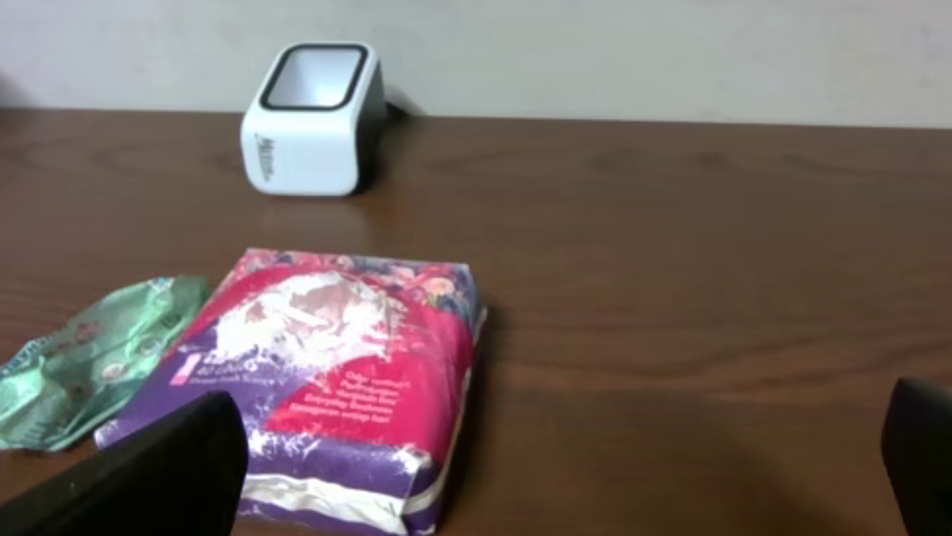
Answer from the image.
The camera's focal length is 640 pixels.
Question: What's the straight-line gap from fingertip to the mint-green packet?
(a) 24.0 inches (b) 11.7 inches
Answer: (b) 11.7 inches

